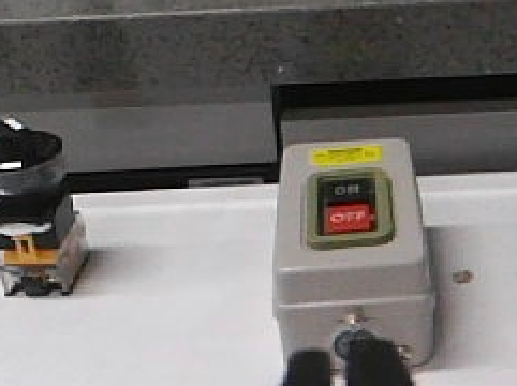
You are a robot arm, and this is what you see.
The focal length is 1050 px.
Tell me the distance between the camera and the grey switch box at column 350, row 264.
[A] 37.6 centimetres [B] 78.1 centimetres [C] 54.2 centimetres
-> [A] 37.6 centimetres
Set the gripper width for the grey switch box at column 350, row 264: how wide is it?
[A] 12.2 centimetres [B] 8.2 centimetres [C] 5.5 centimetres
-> [C] 5.5 centimetres
